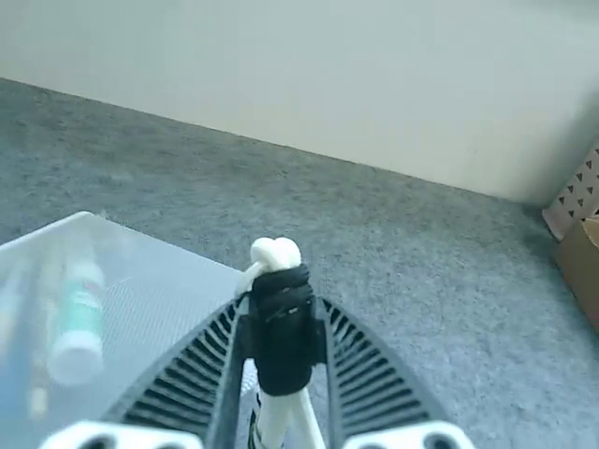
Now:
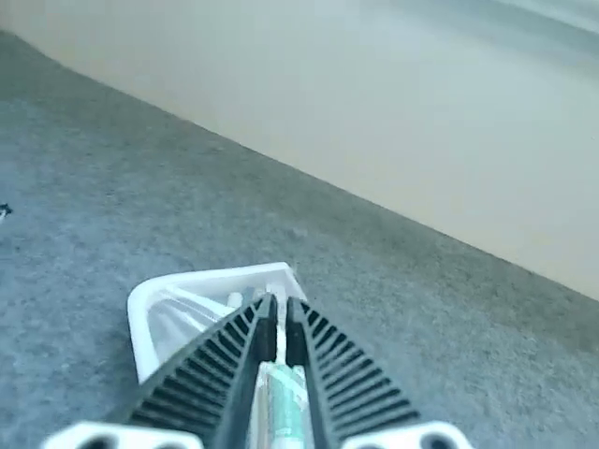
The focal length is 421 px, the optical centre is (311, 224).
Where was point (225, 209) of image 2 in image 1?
[13, 168]
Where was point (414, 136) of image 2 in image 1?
[229, 44]
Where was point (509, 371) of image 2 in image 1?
[360, 268]
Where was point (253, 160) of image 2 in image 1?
[47, 102]
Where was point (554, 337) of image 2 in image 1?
[398, 224]
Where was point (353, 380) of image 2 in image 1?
on the gripper
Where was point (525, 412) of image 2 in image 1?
[377, 301]
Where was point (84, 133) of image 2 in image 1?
out of view
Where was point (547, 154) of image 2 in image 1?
[365, 46]
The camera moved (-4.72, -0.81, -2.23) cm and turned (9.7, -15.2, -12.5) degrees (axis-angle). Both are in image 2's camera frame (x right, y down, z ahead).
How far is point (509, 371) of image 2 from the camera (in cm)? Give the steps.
Match in image 1: (360, 268)
Lens distortion: small
With the camera's turn undone = (360, 268) rotated by (-9.7, 15.2, 12.5) degrees = (463, 371)
Shift in x = 463 - 509 = -46 px
Pixels from centre = 463 - 311 = 152 px
Depth = (focal length * move right - pixels from centre * move ahead) / shift = (421 * (-4.72) - 152 * (-2.23)) / (-46) = (-1987.12 - (-338.96)) / (-46) = -1648.16 / (-46) = 35.8 cm
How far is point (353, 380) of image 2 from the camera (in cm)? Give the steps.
Match in image 1: it moves with the camera, so can't triangulate
Estimated depth ~ 9.2 cm
